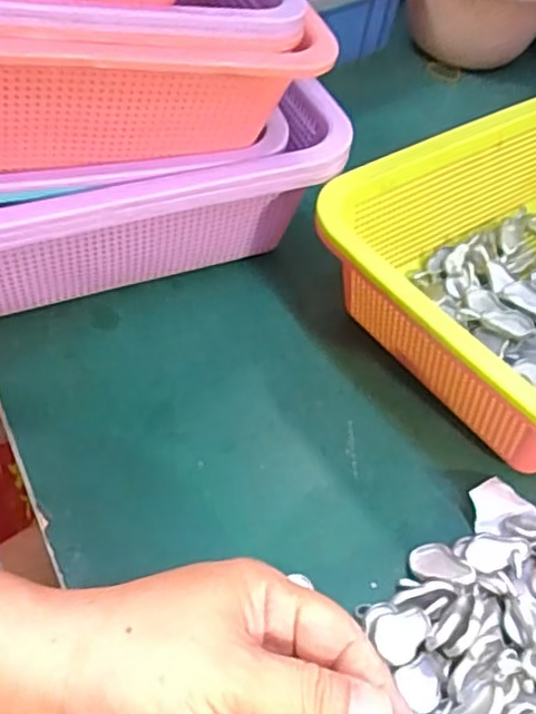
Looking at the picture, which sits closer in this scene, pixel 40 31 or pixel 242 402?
pixel 40 31

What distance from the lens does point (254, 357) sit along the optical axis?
38.4 centimetres

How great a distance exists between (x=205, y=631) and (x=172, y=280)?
24.6 centimetres

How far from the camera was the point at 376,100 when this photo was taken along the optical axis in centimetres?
58.9

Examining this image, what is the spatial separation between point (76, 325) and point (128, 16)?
17.4 cm

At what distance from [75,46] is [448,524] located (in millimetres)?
262

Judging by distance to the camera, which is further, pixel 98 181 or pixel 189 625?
pixel 98 181

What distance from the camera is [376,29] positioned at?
2.000 ft

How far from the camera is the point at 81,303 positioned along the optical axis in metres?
0.398

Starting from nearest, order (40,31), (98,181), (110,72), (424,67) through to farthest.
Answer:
(40,31) < (110,72) < (98,181) < (424,67)

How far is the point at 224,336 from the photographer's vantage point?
1.284 feet

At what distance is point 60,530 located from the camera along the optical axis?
31.1cm

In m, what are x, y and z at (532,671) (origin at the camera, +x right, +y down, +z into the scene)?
(0.099, 0.118, 0.263)

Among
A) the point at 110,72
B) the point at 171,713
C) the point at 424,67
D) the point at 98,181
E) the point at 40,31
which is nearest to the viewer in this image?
the point at 171,713

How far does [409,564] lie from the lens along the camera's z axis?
31.3 cm

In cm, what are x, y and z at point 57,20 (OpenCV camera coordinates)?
(-7.9, -12.6, 26.0)

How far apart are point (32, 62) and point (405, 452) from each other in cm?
24.4

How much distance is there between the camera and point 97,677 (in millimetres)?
199

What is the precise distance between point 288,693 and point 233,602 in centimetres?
3.2

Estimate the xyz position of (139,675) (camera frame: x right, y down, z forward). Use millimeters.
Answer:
(-36, 90, 198)

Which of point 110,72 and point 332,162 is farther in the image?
point 332,162

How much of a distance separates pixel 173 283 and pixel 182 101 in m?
0.122

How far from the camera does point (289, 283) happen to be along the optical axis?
42.7 cm
